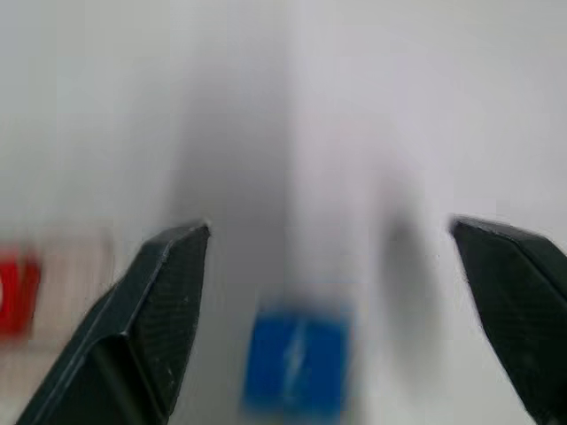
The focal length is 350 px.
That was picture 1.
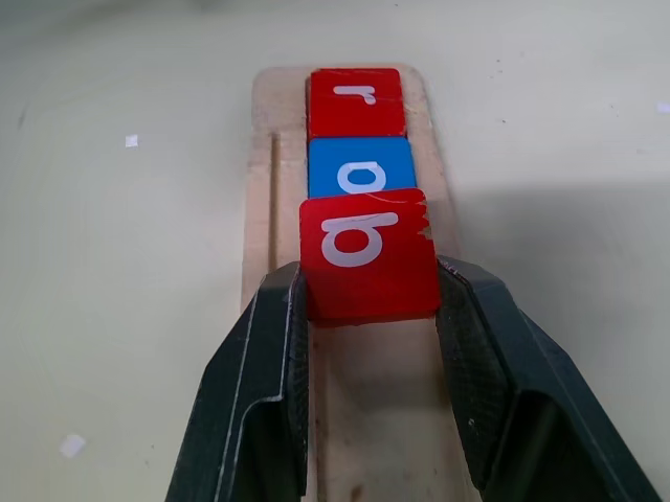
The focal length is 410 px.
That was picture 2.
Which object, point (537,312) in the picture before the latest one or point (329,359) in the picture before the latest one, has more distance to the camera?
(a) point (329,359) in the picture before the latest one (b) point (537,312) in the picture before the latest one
(a)
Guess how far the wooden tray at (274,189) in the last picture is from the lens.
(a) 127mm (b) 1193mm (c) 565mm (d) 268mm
(a)
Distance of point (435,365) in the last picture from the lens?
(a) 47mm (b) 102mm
(b)
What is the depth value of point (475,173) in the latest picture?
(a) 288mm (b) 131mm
(b)
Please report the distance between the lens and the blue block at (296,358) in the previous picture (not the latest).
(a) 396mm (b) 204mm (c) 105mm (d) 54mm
(c)
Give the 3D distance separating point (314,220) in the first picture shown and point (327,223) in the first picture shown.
5mm
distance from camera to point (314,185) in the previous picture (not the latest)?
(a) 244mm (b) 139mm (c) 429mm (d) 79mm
(b)
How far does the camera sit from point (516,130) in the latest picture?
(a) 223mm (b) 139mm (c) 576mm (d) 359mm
(b)
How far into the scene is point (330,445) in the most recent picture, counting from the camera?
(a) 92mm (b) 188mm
(a)
